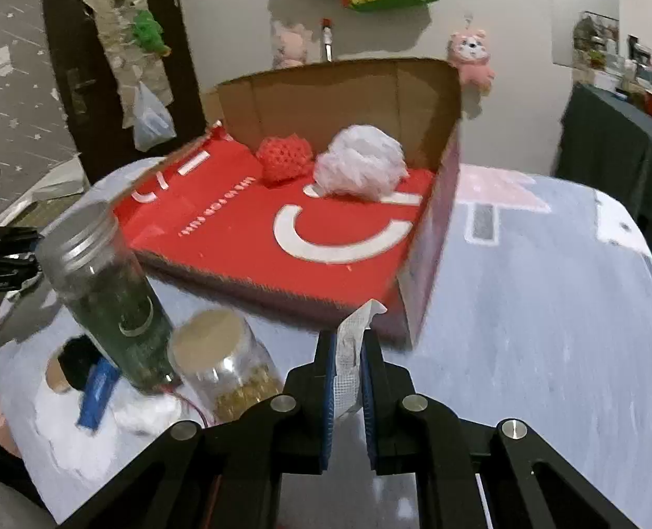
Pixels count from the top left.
Estimate the distance from the camera to the cork-lidded jar at [226, 369]. In centimetres, please. No need to be exact. Say it as you would aloud.
Answer: twelve centimetres
Quick one: depth of the pale table at [557, 317]? In centimetres, please. No need to be exact. Say it as you would aloud.
Answer: eighteen centimetres
Is the tall dark jar at [108, 291] further away from the camera than the point at [547, 273]? Answer yes or no.
Answer: no
whats closer to the camera the blue brush at [98, 392] or the red yarn ball at [286, 159]
Answer: the blue brush
Can you estimate how far the tall dark jar at [108, 291] is from the red yarn ball at [286, 159]? In centimetres, please. No need to be exact. Say it as you would aloud.
Answer: twenty-seven centimetres
Let me know the depth of the point at [139, 38]. In centimetres, please. No need to be exact. Say it as you would aloud.
Answer: one hundred four centimetres
